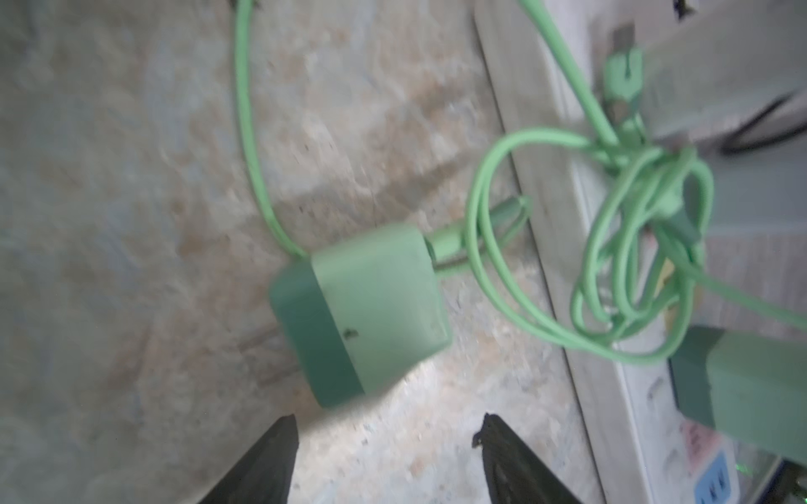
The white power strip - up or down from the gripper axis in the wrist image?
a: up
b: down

b

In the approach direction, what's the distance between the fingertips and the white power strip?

21 millimeters

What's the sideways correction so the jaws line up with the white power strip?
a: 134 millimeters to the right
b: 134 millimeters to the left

a

